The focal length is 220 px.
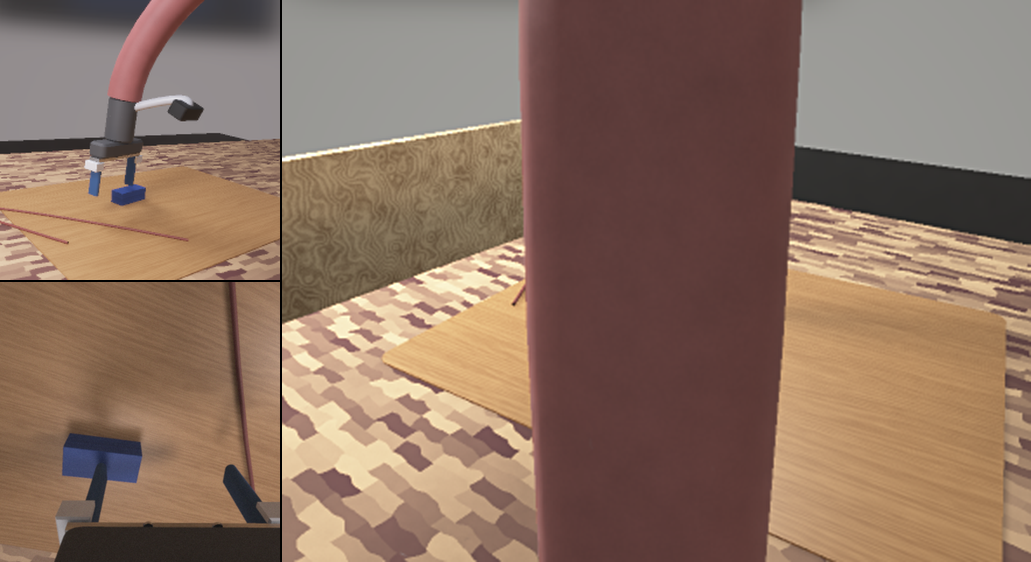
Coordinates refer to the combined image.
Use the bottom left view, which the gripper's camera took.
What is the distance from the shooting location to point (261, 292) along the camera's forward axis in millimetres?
149

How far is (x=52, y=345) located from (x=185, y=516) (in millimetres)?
210

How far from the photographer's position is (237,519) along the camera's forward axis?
242 mm

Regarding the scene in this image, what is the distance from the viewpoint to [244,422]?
0.186 meters

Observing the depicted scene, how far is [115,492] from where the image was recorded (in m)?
0.215

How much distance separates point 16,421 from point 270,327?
0.209 metres

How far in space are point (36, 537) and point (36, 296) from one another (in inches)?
9.14

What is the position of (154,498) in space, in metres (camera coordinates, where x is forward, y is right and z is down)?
(0.222, 0.014, 0.079)

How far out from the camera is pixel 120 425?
185 millimetres

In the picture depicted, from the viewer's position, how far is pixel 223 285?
146 mm

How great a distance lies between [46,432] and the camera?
7.21 inches

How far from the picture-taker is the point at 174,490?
218 mm

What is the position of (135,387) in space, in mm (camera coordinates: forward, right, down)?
(171, -4, -27)

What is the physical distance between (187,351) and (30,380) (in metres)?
0.121
